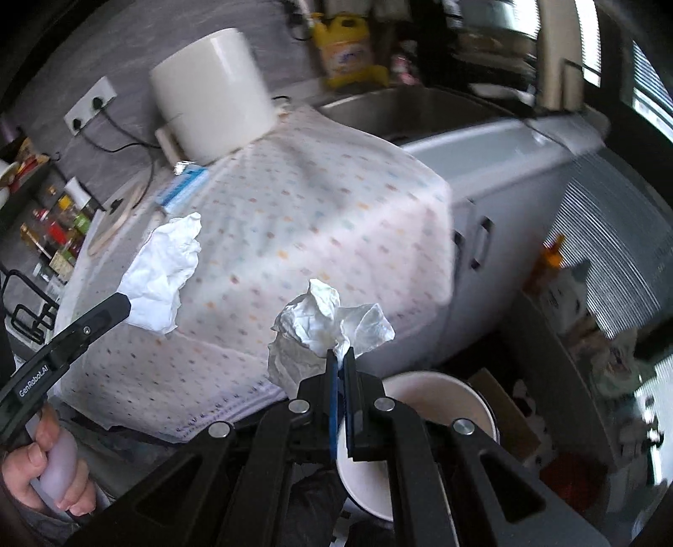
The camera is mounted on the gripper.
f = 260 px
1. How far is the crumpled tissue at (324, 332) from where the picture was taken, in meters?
0.132 m.
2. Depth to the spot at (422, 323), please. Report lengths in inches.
18.1 in.
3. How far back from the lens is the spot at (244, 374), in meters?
0.342 m.
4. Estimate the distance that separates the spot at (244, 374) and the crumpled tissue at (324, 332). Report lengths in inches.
10.4 in.
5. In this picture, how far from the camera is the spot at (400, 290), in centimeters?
32.8 cm.
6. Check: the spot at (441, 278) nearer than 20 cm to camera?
No.
